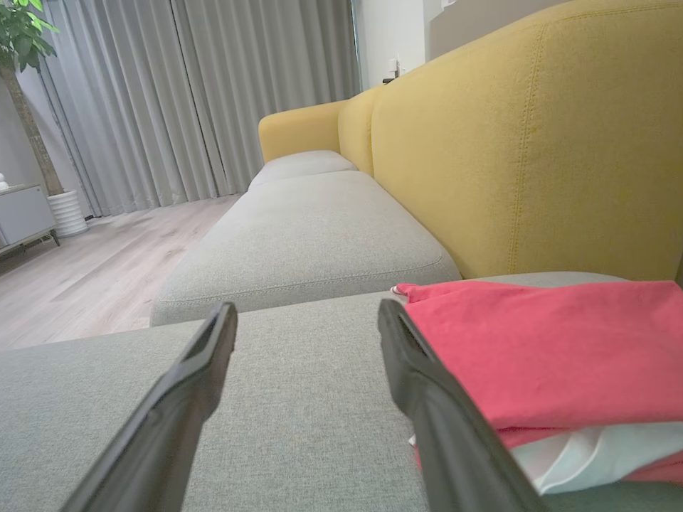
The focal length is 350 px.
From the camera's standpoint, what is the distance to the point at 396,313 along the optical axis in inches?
3.97

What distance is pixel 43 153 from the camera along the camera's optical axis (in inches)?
102.85

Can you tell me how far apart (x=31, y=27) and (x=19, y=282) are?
1962mm

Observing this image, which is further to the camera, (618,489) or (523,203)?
(523,203)

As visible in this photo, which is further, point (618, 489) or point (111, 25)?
point (111, 25)

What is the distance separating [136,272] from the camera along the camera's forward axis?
66.90 inches

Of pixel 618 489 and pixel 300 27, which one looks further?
pixel 300 27

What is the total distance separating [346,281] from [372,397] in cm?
32.8

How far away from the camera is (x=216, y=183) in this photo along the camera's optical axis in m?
3.506

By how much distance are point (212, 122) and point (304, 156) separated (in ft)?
4.863

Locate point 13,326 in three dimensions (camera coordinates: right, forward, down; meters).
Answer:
(-1.366, 1.278, 0.289)

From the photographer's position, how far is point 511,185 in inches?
21.36

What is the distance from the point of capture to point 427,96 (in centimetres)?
83.1

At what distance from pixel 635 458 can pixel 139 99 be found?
3.954 metres

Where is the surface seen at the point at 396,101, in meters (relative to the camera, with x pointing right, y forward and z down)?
(0.160, 1.102, -0.459)

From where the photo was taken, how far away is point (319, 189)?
1.135 m

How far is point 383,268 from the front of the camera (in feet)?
1.907
